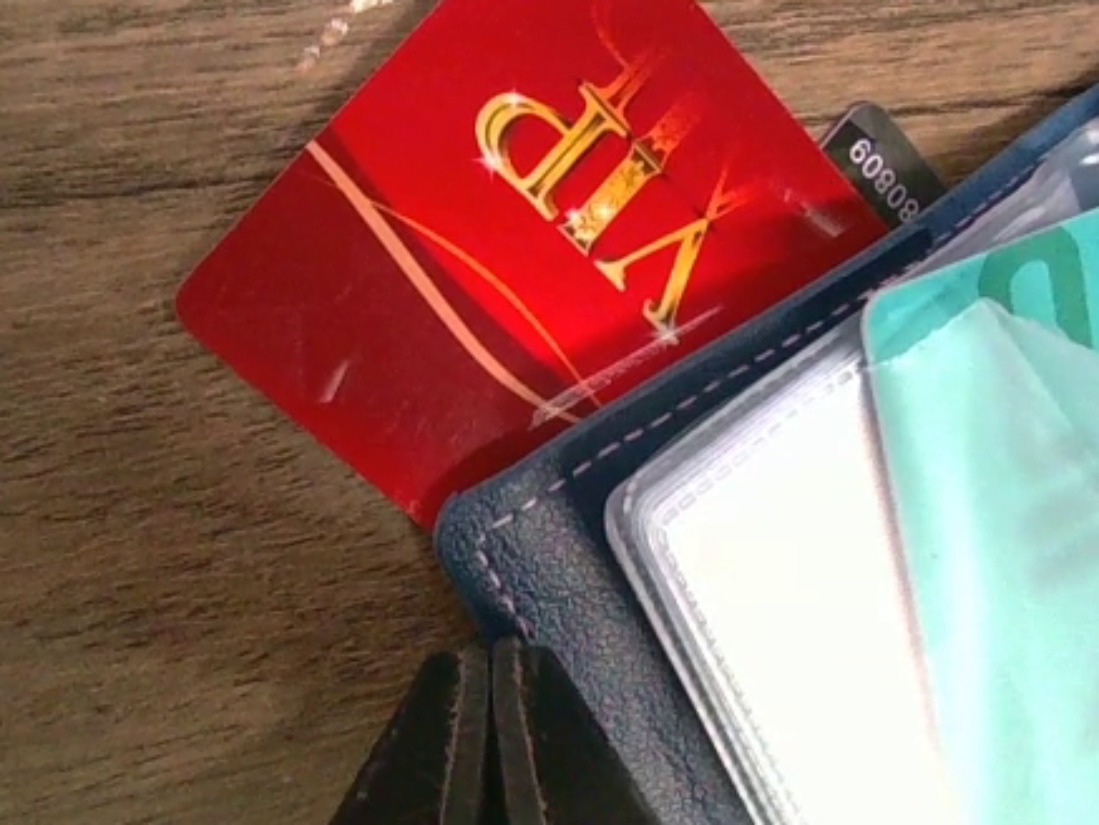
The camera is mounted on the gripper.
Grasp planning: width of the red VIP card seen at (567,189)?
3.8 centimeters.
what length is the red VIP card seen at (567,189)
5.5 centimeters.
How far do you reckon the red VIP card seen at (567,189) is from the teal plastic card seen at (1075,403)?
5.6 centimeters.
